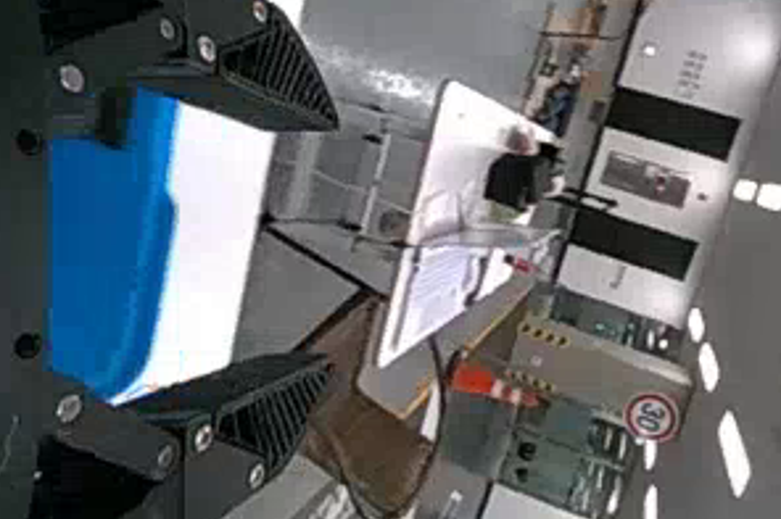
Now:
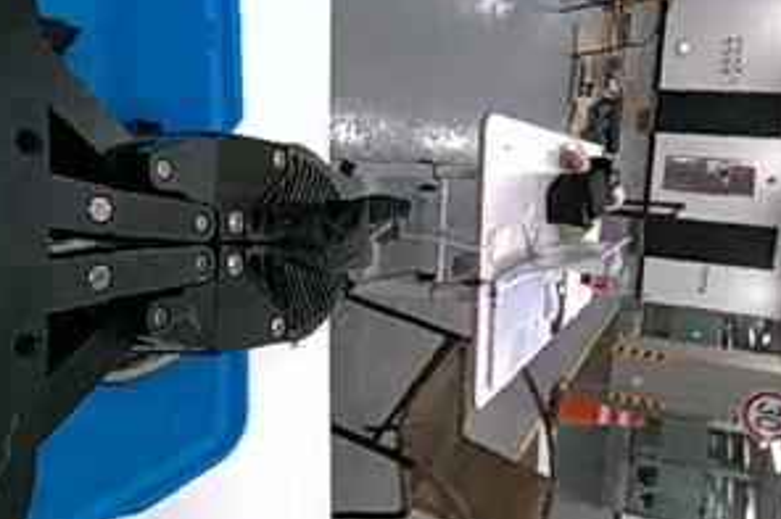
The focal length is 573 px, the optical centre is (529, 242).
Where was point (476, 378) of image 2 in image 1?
[383, 336]
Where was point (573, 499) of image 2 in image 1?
[453, 461]
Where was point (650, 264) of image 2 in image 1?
[572, 252]
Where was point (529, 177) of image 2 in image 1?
[475, 150]
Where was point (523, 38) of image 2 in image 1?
[498, 4]
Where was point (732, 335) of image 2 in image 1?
[633, 334]
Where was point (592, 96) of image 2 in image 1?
[553, 77]
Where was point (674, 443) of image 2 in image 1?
[557, 426]
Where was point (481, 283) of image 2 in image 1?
[407, 246]
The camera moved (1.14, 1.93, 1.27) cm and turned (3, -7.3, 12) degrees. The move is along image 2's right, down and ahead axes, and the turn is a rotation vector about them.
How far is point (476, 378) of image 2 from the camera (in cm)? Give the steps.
In image 1: (383, 336)
Lens distortion: small
Without the rotation = (383, 336) rotated by (-3, 7.3, -12) degrees = (482, 385)
Shift in y = 385 - 378 = 7 px, too small to triangulate
Depth by eye ≈ 115.0 cm
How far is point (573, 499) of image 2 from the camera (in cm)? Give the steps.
In image 1: (453, 461)
Lens distortion: small
Without the rotation = (453, 461) rotated by (-3, 7.3, -12) degrees = (576, 499)
Shift in x = 576 - 573 = 3 px, too small to triangulate
Depth by eye ≈ 707.5 cm
